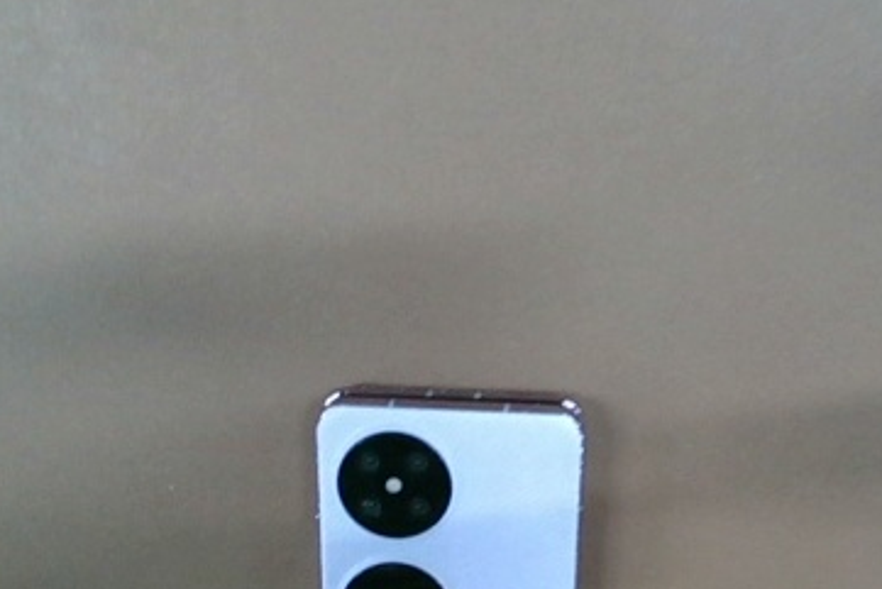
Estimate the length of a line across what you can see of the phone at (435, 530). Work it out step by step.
True size ≈ 7.0 cm
Endpoints: (322, 526), (578, 537)
Size in pixels = √((578 − 322)² + (537 − 526)²) = 256 px
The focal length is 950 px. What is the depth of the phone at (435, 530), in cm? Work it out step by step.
Depth = focal length × true size / size in pixels = 950 × 7.0 / 256 = 26.0 cm
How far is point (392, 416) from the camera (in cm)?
24.9
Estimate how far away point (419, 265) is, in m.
0.26
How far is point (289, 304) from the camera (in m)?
0.26
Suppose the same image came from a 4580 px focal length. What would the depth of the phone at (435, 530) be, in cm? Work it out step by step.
Depth = focal length × true size / size in pixels = 4580 × 7.0 / 256 = 125.2 cm
